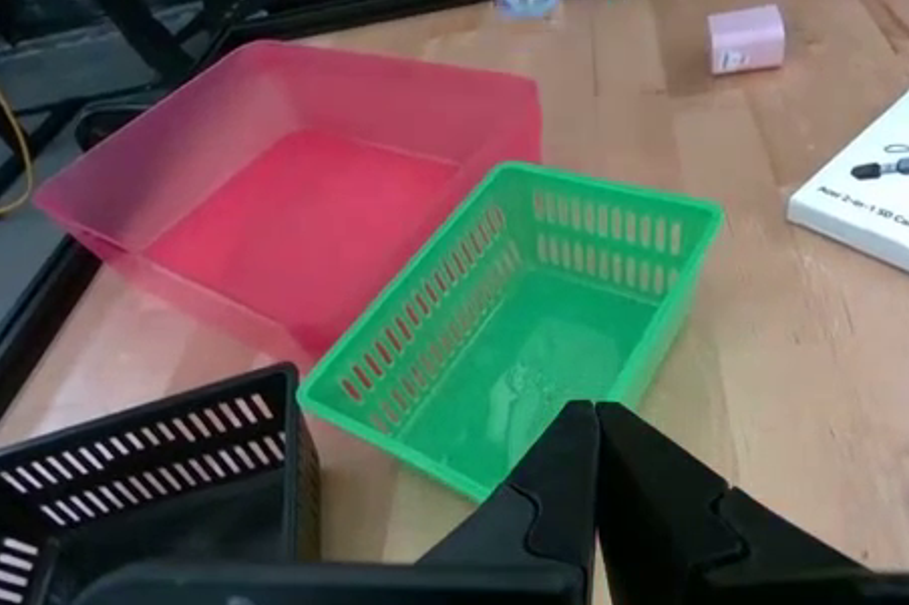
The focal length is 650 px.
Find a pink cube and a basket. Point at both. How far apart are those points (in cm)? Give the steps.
Pink cube: at (745, 31), depth ~ 40.9 cm
Basket: at (525, 320), depth ~ 32.0 cm
Difference across the image ~ 23.0 cm
Depth difference = 40.9 - 32.0 = 8.9 cm
Straight-line distance = sqrt(difference across the image**2 + depth difference**2) = sqrt(23.0**2 + 8.9**2) = 24.7 cm
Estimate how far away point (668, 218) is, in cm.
27.9
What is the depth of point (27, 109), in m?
2.785
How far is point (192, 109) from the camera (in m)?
0.437
